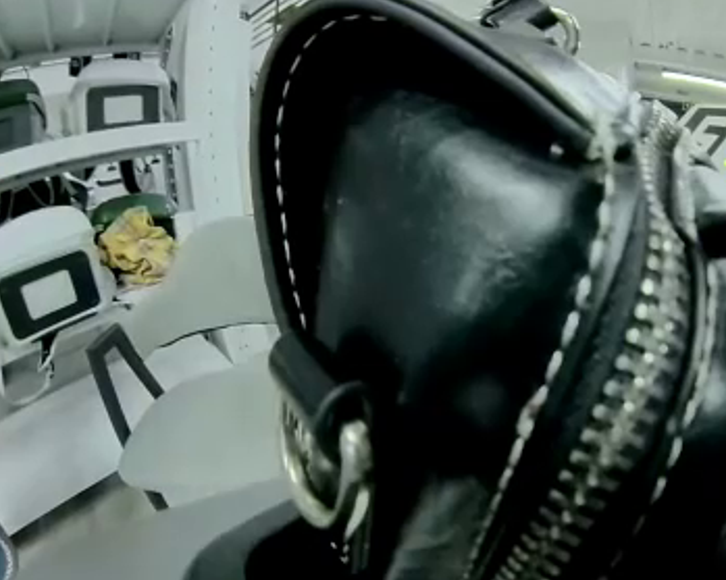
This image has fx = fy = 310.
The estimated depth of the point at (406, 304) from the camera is 0.073 m.
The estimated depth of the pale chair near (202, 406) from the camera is 0.722 m.
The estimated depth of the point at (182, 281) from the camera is 0.809 m.
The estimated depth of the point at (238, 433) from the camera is 0.644 m.
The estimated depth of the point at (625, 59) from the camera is 2.720 m.
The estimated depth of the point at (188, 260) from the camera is 0.817 m.
